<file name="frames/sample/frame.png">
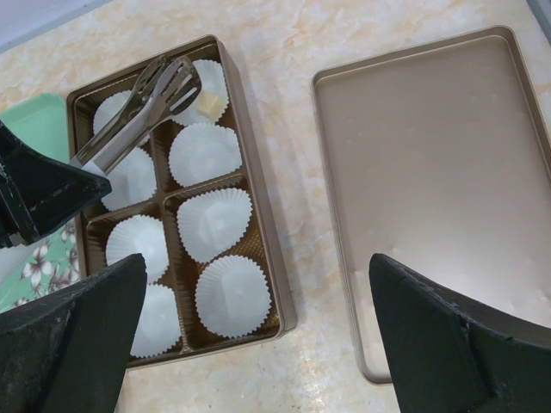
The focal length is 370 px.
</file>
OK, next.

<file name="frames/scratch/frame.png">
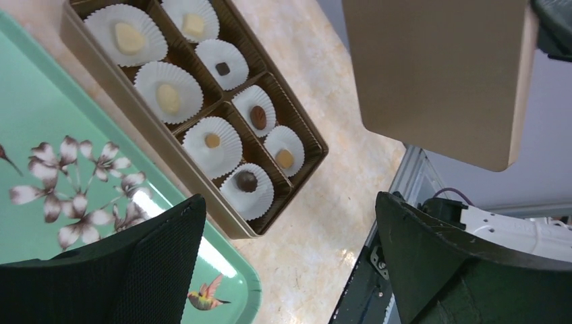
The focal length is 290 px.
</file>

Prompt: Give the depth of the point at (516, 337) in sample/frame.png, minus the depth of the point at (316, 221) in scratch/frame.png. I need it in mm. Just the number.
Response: -430

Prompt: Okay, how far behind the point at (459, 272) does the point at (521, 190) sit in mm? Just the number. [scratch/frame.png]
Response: 678

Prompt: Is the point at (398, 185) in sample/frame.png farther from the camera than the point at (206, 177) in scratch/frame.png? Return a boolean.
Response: true

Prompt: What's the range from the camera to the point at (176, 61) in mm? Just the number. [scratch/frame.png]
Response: 374

